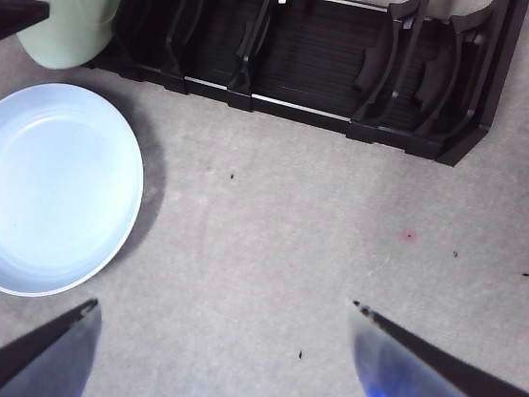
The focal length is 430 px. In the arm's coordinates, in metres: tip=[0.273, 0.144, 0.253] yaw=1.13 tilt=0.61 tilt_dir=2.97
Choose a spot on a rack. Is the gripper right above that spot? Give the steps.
Rack: at (396, 76)
Where the gripper would land: (279, 319)
Offset right in the image: about 0.095 m
Offset up in the image: about 0.181 m
Image right, in the arm's axes = (cos(yaw), sin(yaw)) = (cos(1.13), sin(1.13)) = (0.427, 0.904)
Image up, in the arm's axes = (-sin(yaw), cos(yaw)) = (-0.904, 0.427)
Move = offset right * image right + offset up * image up = 0.095 * (0.427, 0.904) + 0.181 * (-0.904, 0.427) = (-0.123, 0.163) m
Goal = tip + move = (0.273, 0.144) + (-0.123, 0.163) = (0.150, 0.307) m
Distance to move = sqrt((-0.123)^2 + 0.163^2) = 0.204 m
Lined up (within 0.02 m)? 0.204 >= 0.02, so no
